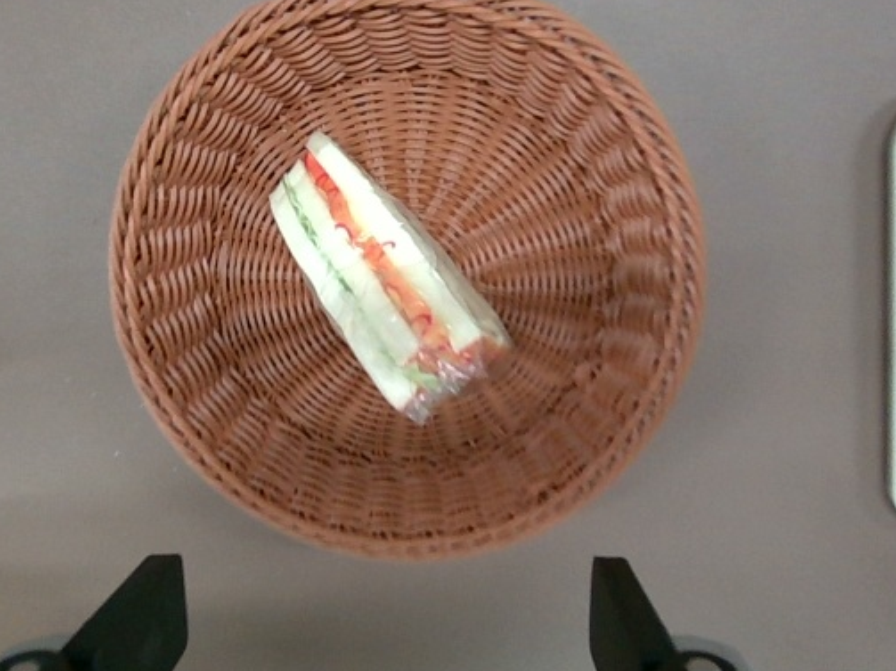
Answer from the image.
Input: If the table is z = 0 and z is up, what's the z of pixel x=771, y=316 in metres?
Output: 0.000
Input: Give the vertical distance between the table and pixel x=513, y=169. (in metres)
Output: 0.015
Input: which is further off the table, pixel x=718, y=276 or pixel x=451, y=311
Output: pixel x=451, y=311
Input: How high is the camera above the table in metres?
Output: 0.391
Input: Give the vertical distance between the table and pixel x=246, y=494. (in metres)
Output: 0.054
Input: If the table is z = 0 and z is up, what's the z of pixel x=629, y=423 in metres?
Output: 0.056
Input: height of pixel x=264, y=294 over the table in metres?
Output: 0.015
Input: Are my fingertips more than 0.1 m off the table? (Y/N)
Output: Y.
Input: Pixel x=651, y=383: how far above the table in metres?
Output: 0.056
